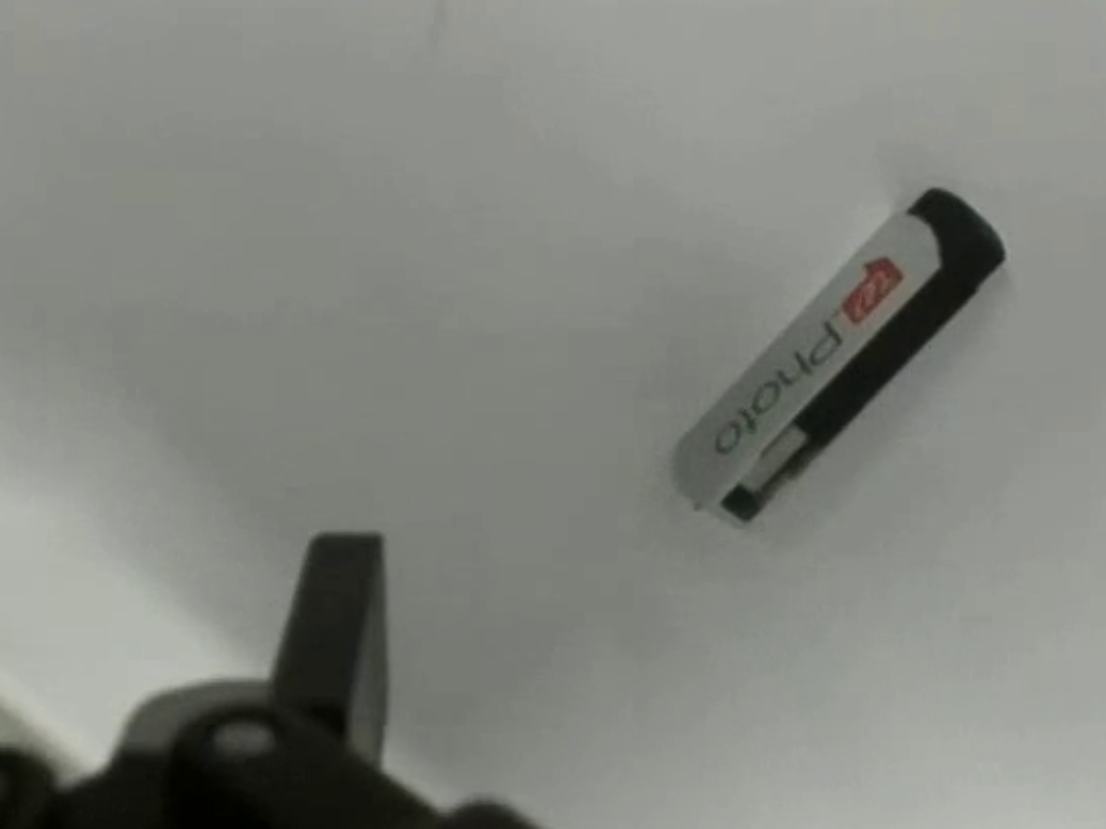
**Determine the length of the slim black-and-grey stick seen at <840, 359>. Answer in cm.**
approximately 5.7 centimetres

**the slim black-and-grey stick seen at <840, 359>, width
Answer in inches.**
approximately 0.6 inches

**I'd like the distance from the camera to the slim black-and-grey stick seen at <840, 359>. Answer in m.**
approximately 0.212 metres

